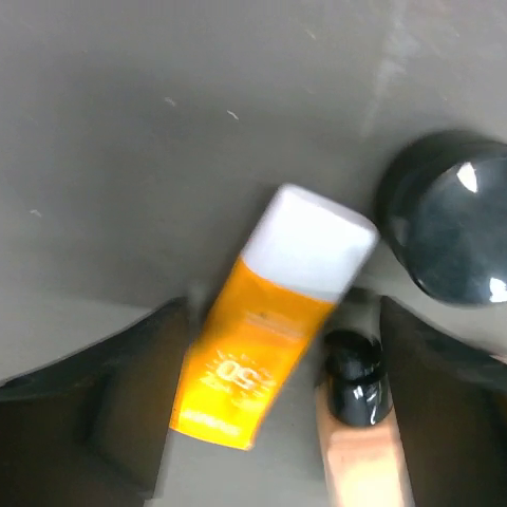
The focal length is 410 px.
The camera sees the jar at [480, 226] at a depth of eleven centimetres.
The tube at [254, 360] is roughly three centimetres across.
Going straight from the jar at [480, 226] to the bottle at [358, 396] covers seven centimetres.
